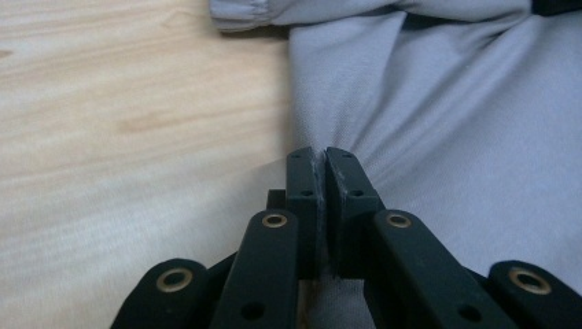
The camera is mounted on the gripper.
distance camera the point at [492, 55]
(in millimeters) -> 162
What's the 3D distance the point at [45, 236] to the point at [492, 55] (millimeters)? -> 218
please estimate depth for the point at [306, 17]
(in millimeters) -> 144
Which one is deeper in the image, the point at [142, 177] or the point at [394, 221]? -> point at [142, 177]
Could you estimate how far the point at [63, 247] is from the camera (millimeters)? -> 96
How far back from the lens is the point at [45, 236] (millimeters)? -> 97
